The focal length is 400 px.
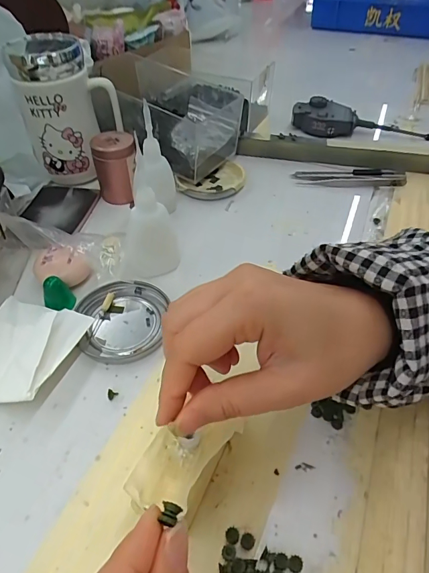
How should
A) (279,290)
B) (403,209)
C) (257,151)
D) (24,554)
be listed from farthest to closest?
1. (257,151)
2. (403,209)
3. (24,554)
4. (279,290)

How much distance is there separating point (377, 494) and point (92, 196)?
383 mm

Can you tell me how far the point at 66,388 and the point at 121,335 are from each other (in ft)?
0.187

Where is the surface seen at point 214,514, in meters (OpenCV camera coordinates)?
(0.000, 0.131, 0.229)

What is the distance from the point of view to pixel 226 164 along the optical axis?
0.485 m

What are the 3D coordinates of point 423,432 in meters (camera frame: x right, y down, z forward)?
(0.137, 0.095, 0.260)

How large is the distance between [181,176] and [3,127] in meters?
0.203

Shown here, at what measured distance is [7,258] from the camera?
1.197 feet

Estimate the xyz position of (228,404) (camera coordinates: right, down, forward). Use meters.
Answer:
(0.007, 0.057, 0.192)

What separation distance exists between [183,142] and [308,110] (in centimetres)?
21.3

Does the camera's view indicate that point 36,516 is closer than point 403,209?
Yes

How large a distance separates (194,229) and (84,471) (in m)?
0.257

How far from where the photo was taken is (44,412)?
0.272 metres

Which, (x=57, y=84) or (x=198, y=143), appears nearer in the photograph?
(x=57, y=84)

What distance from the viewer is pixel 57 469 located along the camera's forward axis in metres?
0.247

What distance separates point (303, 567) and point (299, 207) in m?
0.332

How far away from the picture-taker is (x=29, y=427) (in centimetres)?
26.5

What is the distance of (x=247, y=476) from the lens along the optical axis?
0.244m

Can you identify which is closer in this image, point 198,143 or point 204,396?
point 204,396

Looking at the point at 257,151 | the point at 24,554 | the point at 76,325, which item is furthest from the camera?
the point at 257,151

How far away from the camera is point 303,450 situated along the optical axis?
25.5 centimetres

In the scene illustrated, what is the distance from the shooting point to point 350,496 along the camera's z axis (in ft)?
0.777

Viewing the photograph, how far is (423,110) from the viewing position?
0.598m
